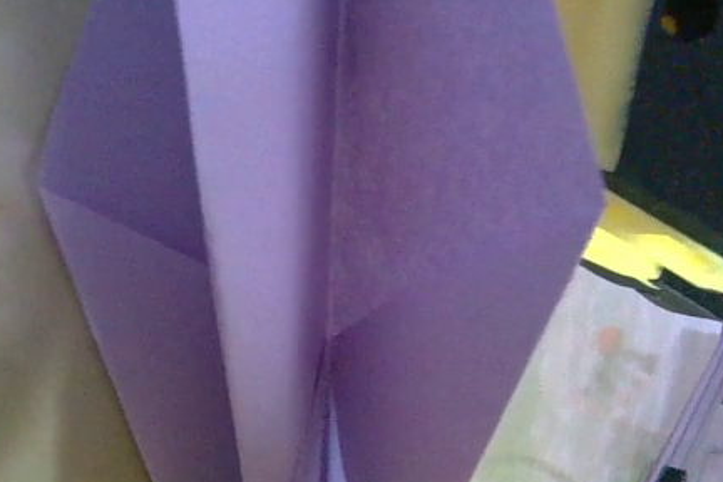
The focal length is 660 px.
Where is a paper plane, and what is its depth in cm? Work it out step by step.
Location: (405, 238)
Edges: (92, 334), (601, 194)
Size in the image = √((601 - 92)² + (334 - 194)²) = 528 px
Actual size ≈ 5.3 cm
Distance from the camera = focal length · actual size / size in the image = 660 · 5.3 / 528 = 6.6 cm
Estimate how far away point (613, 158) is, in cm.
7.1
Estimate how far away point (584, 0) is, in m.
0.070
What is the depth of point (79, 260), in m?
0.070
